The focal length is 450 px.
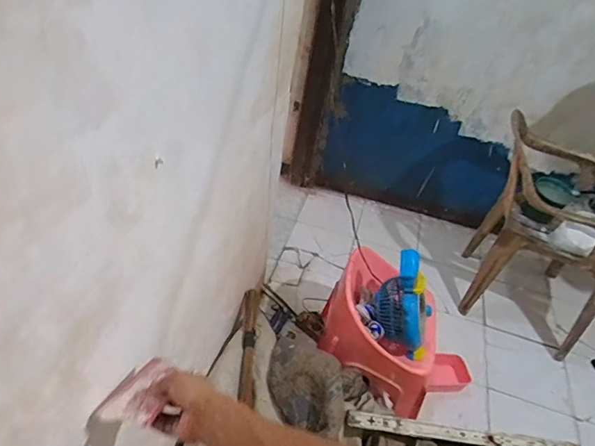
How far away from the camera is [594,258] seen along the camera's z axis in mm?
1557

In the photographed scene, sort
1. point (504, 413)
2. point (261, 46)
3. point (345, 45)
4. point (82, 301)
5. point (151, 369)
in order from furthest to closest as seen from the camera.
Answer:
1. point (345, 45)
2. point (504, 413)
3. point (261, 46)
4. point (151, 369)
5. point (82, 301)

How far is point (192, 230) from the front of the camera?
803mm

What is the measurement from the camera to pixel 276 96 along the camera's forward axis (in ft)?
3.574

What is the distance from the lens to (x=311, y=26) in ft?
5.723

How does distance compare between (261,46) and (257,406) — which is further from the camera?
(257,406)

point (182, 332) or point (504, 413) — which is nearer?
point (182, 332)

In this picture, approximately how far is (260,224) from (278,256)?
620 mm

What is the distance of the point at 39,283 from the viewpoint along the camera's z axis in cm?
42.6

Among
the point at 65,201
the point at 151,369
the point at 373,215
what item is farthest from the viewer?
the point at 373,215

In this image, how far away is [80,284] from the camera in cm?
49.8

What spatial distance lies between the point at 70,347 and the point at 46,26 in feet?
1.158

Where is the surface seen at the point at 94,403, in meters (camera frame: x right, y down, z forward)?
(-0.287, 0.256, 0.616)

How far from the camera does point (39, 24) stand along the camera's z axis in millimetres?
341

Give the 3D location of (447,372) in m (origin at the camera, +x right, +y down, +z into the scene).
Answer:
(0.520, 0.520, 1.605)

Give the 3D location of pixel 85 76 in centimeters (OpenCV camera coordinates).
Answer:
(-19.8, -13.7, 40.5)

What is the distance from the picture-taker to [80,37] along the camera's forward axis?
38.8 cm

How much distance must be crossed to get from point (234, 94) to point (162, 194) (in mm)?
265

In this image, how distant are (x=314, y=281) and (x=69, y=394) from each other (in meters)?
1.345

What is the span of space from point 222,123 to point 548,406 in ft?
4.933

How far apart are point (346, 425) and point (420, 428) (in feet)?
0.609

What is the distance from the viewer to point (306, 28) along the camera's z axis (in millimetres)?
1739
